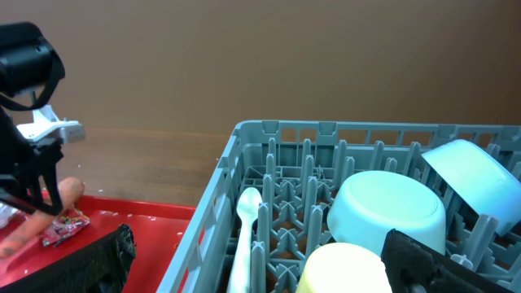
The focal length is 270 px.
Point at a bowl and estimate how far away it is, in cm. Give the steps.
Position in the image: (476, 176)
Edges: (461, 197), (497, 161)
Apparent size = sqrt((497 - 461)^2 + (197 - 161)^2) = 51 px
True size: about 5.0 cm
Distance from the camera = focal length * true size / apparent size = 270 * 5.0 / 51 = 26.5 cm
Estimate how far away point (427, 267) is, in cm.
7.1
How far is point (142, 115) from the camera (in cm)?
68.5
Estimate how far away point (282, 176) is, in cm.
45.5
